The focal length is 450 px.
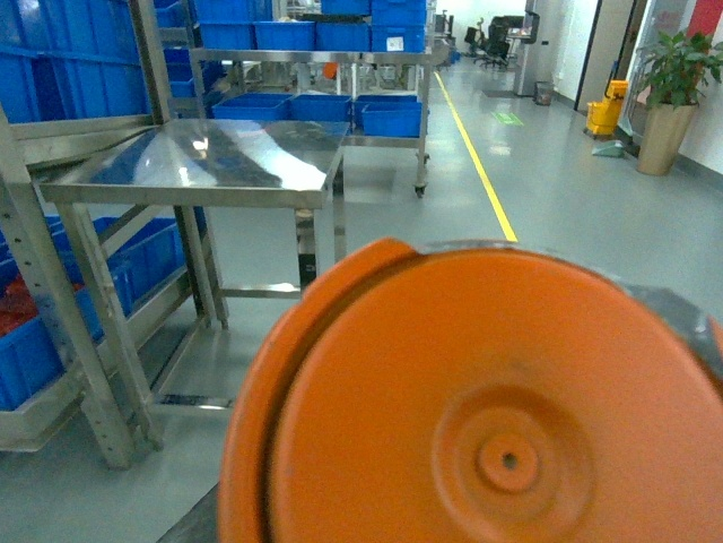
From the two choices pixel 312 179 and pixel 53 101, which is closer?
pixel 312 179

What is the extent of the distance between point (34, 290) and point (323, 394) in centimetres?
106.2

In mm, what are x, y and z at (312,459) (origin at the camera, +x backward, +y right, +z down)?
(-70, -9, 28)

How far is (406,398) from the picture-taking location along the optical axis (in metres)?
0.08

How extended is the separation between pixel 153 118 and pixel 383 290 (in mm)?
1488

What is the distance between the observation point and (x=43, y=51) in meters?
1.03

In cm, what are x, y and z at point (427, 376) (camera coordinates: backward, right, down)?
(-7.8, 1.0, 1.6)

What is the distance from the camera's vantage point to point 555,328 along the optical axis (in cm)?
7.8

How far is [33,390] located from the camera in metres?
0.96

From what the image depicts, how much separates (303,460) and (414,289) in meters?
0.03

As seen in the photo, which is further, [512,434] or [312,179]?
[312,179]

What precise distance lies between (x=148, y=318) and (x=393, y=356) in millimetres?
1497

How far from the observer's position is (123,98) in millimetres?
1255

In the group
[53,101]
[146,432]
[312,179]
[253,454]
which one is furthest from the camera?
[146,432]

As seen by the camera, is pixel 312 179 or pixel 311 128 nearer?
pixel 312 179

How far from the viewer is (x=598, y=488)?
6.9 cm

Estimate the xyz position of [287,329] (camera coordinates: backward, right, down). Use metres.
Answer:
(-0.080, -0.014, 0.008)

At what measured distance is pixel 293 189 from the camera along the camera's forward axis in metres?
0.85

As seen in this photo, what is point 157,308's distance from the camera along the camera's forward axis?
1.45 metres

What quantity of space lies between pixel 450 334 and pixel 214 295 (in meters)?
1.69

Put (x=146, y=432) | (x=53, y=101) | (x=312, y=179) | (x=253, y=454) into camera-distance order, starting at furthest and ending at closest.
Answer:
(x=146, y=432) → (x=53, y=101) → (x=312, y=179) → (x=253, y=454)

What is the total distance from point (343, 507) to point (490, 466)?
0.02m

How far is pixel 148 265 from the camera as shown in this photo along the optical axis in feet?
4.88
